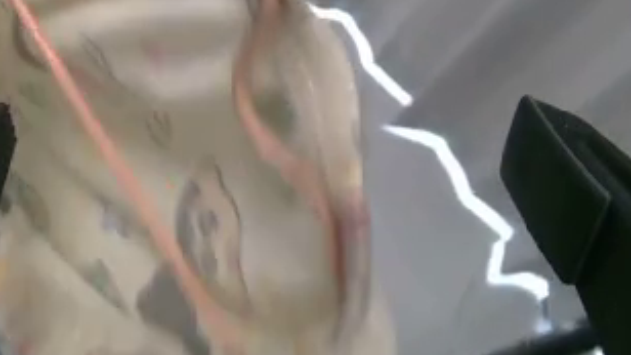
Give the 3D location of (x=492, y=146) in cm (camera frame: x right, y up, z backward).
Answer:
(39.4, 7.4, -159.1)

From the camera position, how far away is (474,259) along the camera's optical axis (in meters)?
1.594

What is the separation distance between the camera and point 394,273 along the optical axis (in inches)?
58.21

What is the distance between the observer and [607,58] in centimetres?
133.4

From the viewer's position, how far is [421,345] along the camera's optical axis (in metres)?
1.427

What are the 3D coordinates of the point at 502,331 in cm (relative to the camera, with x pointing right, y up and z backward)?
(39.3, -32.7, -152.6)

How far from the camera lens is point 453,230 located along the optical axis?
1610 millimetres

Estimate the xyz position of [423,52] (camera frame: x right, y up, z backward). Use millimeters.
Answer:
(250, 303, -1635)

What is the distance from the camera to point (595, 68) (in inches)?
53.42

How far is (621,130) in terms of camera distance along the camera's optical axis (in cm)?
135.6

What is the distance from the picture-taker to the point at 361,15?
174.5 centimetres

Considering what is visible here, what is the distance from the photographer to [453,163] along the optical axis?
66.21 inches
